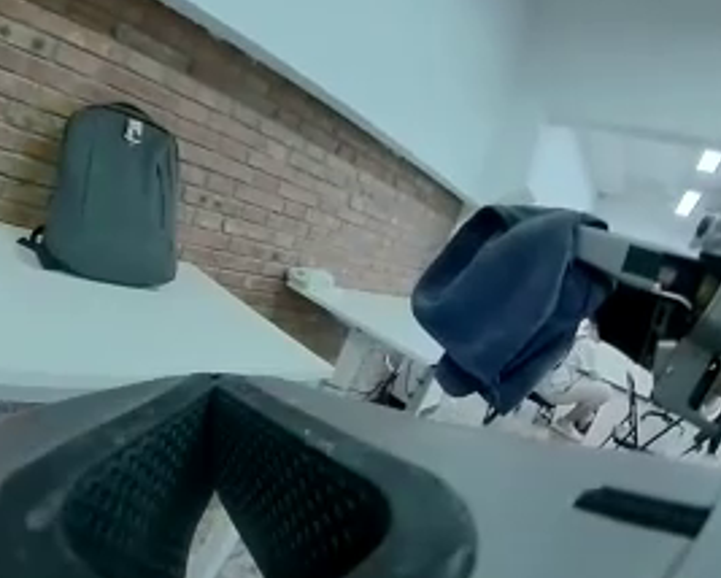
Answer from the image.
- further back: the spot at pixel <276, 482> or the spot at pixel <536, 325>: spot at pixel <536, 325>
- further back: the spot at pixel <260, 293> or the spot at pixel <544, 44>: spot at pixel <544, 44>
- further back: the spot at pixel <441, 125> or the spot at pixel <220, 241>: spot at pixel <441, 125>
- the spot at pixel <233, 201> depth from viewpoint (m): 1.2
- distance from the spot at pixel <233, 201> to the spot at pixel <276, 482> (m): 1.2
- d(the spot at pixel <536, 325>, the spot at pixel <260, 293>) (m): 1.3
